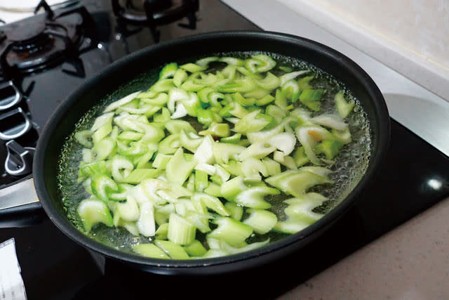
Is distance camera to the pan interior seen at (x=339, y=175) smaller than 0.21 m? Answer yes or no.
no
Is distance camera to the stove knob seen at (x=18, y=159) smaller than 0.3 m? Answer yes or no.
no
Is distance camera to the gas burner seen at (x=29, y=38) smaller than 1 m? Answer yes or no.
yes
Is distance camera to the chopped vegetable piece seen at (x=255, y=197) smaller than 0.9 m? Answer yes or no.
yes
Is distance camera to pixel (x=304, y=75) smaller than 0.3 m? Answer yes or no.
no
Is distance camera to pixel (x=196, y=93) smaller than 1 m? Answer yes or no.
yes
